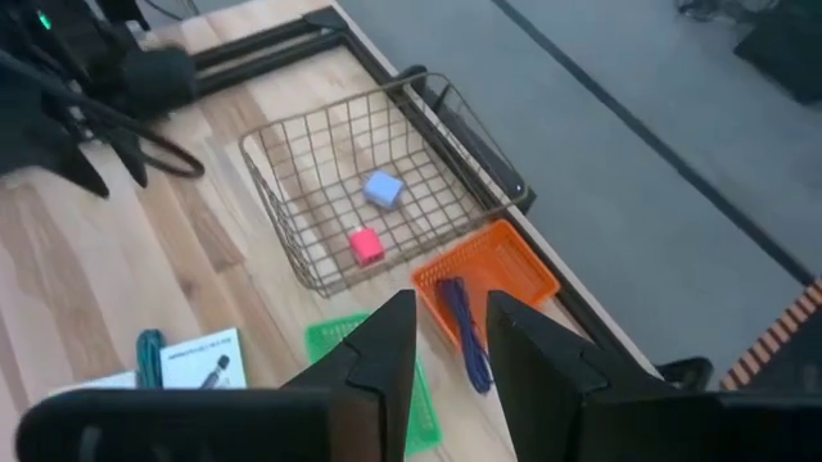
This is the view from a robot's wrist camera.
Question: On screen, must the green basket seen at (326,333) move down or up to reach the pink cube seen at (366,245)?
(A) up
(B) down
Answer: A

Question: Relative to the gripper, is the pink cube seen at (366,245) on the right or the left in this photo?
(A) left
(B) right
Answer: A

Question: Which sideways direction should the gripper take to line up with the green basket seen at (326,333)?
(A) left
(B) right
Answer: A

